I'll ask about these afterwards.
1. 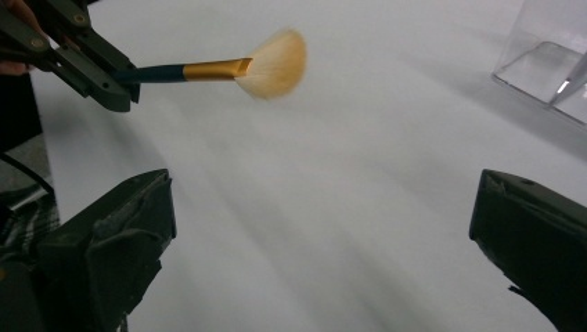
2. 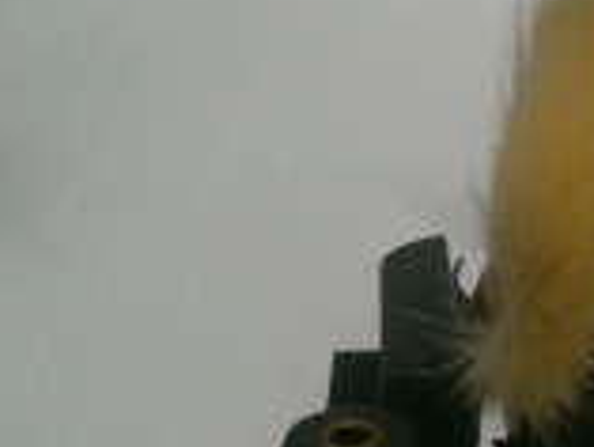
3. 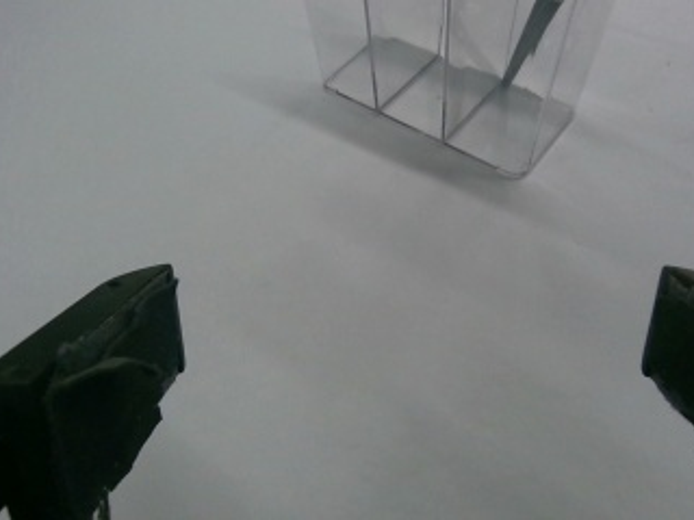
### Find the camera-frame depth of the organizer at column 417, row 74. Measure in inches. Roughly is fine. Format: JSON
{"result_in": 8}

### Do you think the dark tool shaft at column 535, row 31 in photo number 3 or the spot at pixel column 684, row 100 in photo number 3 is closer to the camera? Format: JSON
{"result": "dark tool shaft at column 535, row 31 in photo number 3"}

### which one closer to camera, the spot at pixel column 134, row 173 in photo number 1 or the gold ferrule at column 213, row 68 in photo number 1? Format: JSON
{"result": "gold ferrule at column 213, row 68 in photo number 1"}

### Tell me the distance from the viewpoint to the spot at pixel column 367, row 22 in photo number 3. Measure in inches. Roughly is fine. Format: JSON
{"result_in": 8}

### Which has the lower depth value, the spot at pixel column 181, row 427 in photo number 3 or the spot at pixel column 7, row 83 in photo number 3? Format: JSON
{"result": "spot at pixel column 181, row 427 in photo number 3"}

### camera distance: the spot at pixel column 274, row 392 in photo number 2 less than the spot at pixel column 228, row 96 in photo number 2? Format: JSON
{"result": true}

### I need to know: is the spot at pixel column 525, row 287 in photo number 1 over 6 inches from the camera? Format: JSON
{"result": false}

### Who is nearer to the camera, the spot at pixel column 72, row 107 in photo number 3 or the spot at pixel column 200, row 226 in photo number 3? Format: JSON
{"result": "spot at pixel column 200, row 226 in photo number 3"}

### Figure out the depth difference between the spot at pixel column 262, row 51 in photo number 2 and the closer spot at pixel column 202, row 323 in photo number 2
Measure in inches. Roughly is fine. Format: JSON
{"result_in": 4}

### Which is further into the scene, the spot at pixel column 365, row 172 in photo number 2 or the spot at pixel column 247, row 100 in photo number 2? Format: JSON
{"result": "spot at pixel column 247, row 100 in photo number 2"}

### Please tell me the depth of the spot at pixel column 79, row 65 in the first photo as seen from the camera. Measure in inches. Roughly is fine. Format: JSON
{"result_in": 6}

